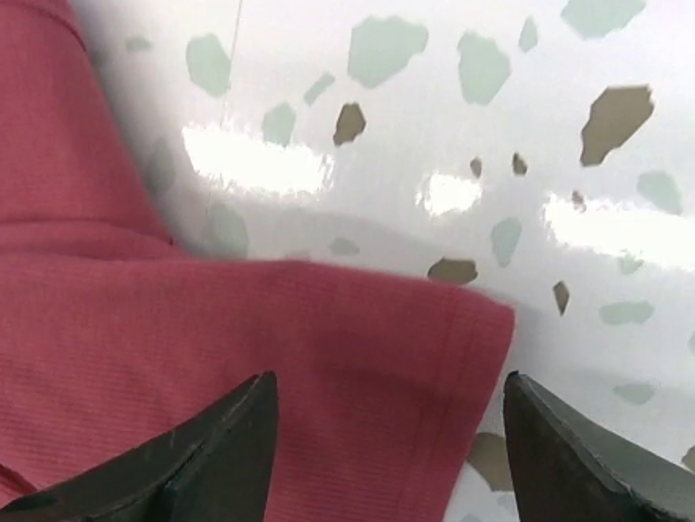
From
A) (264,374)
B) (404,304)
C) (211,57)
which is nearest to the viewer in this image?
(264,374)

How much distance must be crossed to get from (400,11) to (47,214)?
4.34 inches

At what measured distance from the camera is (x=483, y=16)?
17.4 cm

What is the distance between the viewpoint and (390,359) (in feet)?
0.536

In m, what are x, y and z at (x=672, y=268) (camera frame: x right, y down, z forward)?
(0.090, 0.002, 0.165)

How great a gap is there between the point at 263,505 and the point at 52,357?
0.215 ft

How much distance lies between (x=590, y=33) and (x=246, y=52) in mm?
98

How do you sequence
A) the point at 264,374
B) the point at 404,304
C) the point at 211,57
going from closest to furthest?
the point at 264,374 < the point at 404,304 < the point at 211,57

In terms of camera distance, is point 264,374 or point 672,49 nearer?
point 264,374

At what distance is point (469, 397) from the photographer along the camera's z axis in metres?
0.165

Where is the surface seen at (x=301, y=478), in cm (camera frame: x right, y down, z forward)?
(-1.3, 6.0, 16.7)

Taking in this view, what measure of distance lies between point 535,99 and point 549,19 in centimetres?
2.1

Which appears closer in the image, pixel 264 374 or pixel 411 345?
pixel 264 374

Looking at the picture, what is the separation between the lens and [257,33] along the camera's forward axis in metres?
0.189

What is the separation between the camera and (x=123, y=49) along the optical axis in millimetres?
198

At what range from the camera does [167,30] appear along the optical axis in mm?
195

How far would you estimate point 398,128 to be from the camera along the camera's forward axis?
180mm

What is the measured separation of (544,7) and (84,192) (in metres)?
0.133

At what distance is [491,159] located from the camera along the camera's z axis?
0.175m

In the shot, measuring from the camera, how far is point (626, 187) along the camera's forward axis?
0.548 ft

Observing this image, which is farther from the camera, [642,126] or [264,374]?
[642,126]

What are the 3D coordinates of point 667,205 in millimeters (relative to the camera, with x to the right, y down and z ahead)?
(88, -15, 165)
